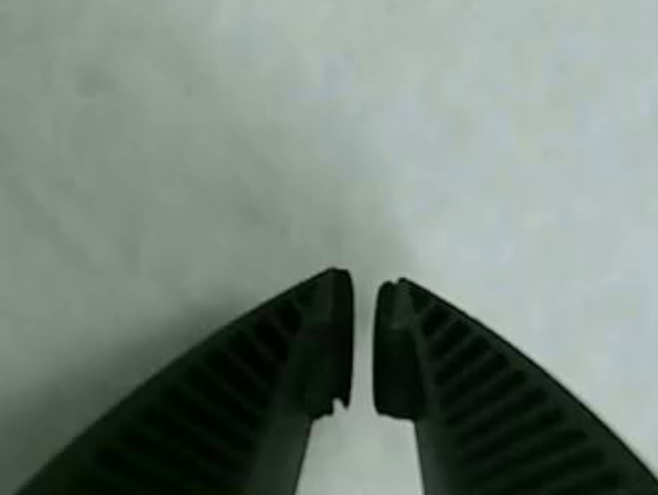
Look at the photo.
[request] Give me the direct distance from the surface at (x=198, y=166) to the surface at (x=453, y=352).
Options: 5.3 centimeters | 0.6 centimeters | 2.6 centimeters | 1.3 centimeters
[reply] 5.3 centimeters
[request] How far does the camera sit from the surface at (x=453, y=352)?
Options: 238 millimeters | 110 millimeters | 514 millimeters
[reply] 110 millimeters
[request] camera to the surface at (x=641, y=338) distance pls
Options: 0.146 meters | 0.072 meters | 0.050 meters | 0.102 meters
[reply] 0.146 meters
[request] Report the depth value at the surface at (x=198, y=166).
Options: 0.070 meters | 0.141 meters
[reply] 0.141 meters
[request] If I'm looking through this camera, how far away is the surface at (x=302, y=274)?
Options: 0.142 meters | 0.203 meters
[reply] 0.142 meters
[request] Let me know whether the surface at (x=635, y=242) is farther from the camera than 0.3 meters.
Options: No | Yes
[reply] No
